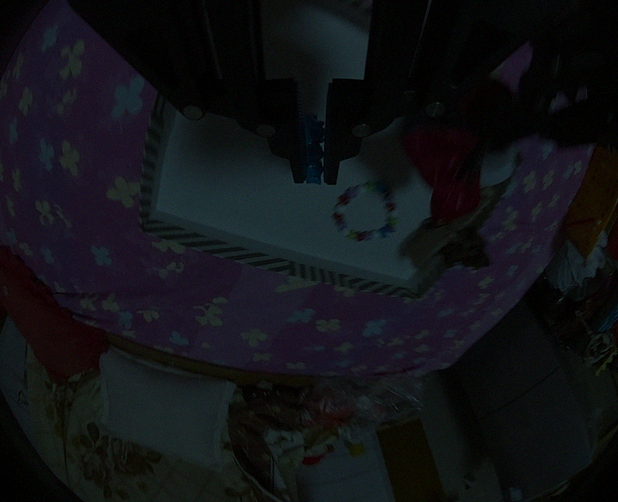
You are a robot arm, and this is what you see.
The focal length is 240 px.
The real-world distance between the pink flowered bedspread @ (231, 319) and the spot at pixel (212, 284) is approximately 87 millimetres.
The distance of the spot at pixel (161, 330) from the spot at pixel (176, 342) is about 40 millimetres.
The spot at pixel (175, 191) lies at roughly 183 millimetres from the camera.
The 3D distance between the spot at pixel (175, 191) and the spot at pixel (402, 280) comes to 286 millimetres.
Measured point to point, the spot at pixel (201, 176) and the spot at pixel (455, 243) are 263 millimetres apart.
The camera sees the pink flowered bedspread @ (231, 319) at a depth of 302 millimetres.
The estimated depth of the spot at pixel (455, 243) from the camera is 230 millimetres.
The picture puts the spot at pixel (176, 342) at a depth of 323 millimetres.
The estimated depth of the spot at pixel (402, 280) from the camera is 300 millimetres.
